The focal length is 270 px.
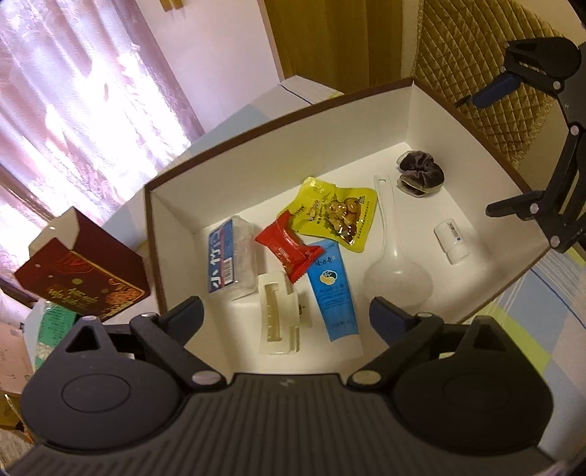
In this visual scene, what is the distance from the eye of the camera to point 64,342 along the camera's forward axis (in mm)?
64

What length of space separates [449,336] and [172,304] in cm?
20.6

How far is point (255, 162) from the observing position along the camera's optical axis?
0.978 ft

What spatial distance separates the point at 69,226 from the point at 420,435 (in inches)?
12.56

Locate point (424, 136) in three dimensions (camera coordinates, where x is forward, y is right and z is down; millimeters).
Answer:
(308, 180, -126)

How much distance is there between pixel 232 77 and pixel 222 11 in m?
0.231

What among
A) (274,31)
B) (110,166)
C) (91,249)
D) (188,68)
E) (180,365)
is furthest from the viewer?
(110,166)

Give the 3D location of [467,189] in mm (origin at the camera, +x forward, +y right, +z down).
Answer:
(270, 214, -52)

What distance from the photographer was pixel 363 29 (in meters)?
0.532

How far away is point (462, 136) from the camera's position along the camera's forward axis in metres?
0.239

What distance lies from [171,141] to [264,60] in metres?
0.976

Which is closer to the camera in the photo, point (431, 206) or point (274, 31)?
point (431, 206)

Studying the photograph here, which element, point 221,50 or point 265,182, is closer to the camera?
point 265,182

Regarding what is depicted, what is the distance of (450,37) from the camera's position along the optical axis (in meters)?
0.476

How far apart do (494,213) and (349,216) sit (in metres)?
0.171

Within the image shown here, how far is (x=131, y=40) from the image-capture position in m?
0.774

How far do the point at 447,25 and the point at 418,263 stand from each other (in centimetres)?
65.4

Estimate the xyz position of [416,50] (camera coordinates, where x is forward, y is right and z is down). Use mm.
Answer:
(597, 378, -530)

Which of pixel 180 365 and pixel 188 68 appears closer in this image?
pixel 180 365

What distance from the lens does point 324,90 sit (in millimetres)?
455

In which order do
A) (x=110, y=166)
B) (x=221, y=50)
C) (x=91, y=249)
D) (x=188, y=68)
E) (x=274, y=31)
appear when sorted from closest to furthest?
(x=91, y=249)
(x=274, y=31)
(x=221, y=50)
(x=188, y=68)
(x=110, y=166)

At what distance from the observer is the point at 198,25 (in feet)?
1.830

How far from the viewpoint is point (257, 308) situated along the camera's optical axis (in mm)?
296
